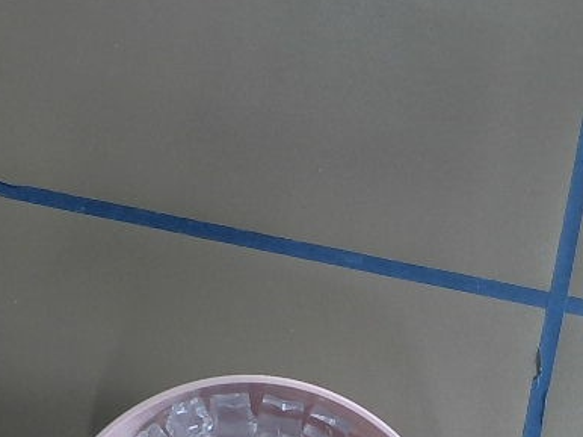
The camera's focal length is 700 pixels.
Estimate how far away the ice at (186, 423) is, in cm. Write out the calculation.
Real span ≈ 2.3 cm
Opposite edges: (166, 423), (212, 423)
Span in the image = 212 − 166 = 46 px
Depth = focal length × real span / span in the image = 700 × 2.3 / 46 = 35.0 cm
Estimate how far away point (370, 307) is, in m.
0.418
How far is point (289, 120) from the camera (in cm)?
42.7
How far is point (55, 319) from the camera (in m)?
0.425
